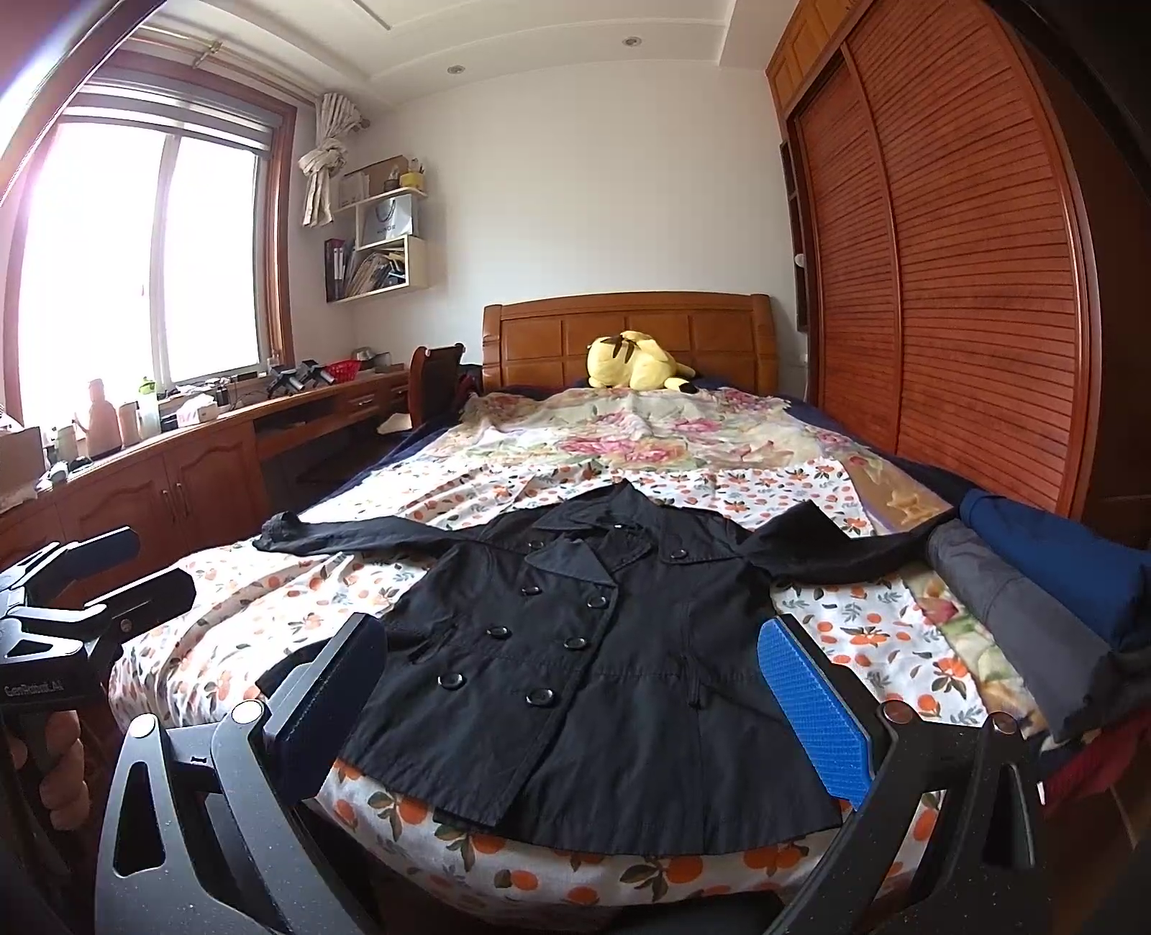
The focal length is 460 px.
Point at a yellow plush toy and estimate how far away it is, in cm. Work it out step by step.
Pixel: (629, 358)
Endpoints: (588, 357), (679, 363)
Size in pixels = sqrt((679 - 588)^2 + (363 - 357)^2) = 91 px
Physical size: about 38.5 cm
Distance = focal length * physical size / size in pixels = 460 * 38.5 / 91 = 194.6 cm
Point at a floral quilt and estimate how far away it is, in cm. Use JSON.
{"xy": [729, 452], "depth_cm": 108.1}
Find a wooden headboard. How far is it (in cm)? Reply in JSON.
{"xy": [537, 342], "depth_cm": 206.4}
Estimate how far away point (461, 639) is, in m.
0.422
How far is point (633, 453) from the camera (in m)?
1.109
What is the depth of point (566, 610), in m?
0.479
